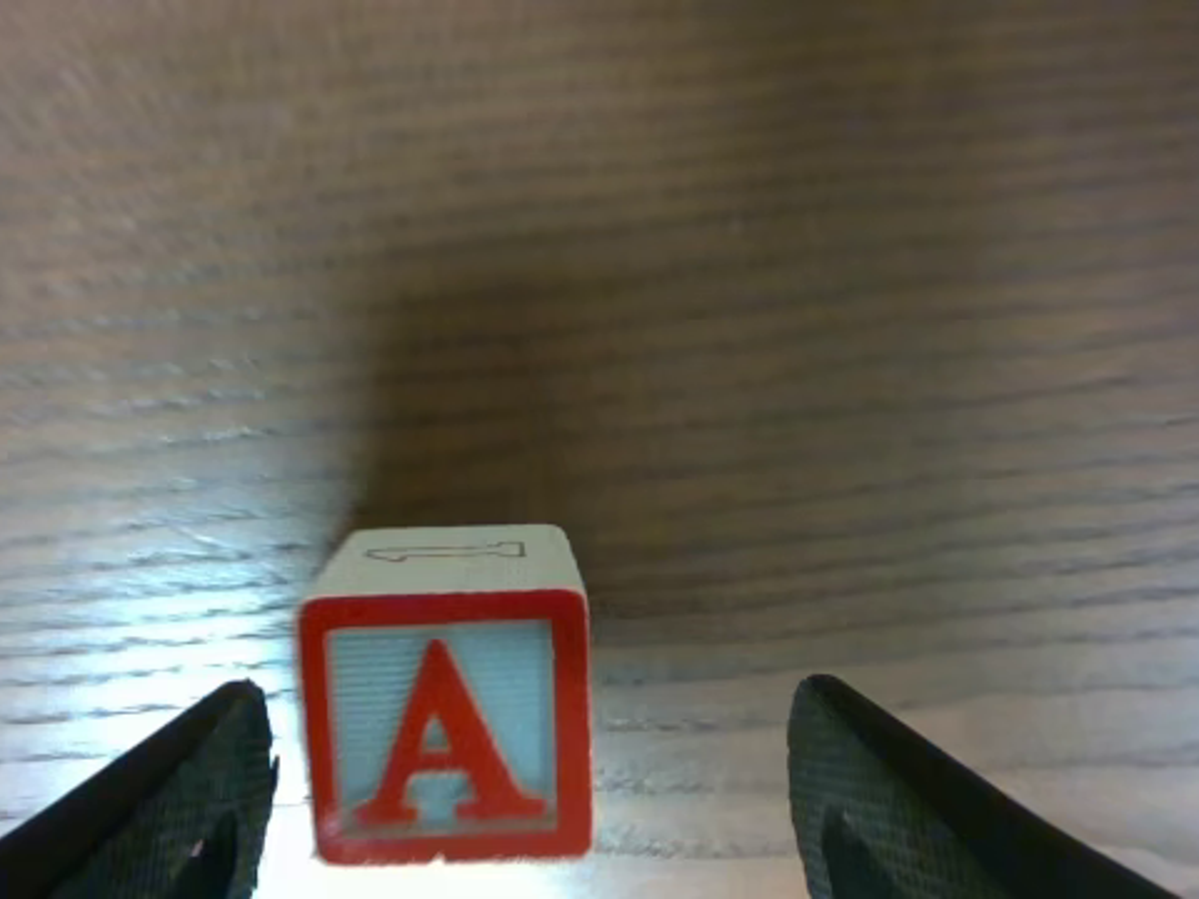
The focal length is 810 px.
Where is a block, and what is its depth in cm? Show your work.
Position in the image: (445, 608)
Edge pixels: (304, 699), (587, 689)
Apparent span = sqrt((587 - 304)^2 + (699 - 689)^2) = 283 px
Actual span: about 2.9 cm
Distance = focal length * actual span / apparent span = 810 * 2.9 / 283 = 8.3 cm
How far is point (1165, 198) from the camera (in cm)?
10.8
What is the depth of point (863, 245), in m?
0.108
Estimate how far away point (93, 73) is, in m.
0.103
